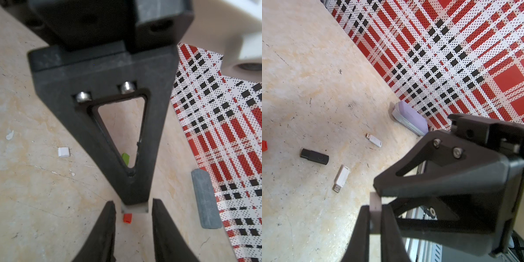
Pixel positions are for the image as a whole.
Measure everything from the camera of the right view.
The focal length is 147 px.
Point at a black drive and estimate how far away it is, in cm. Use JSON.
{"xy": [314, 156], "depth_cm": 29.2}
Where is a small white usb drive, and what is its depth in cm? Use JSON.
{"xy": [375, 198], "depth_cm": 9.7}
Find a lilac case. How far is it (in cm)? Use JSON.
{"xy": [409, 121], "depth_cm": 55.1}
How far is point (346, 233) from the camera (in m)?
0.275
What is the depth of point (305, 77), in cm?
37.4
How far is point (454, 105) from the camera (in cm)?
65.1
